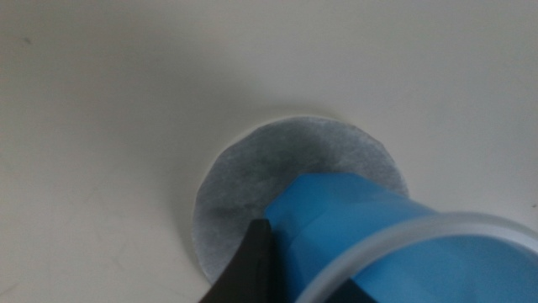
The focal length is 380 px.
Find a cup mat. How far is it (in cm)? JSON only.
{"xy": [269, 172], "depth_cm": 14.1}
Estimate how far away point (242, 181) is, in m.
0.14
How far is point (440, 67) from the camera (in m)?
0.15
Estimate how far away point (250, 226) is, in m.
0.11
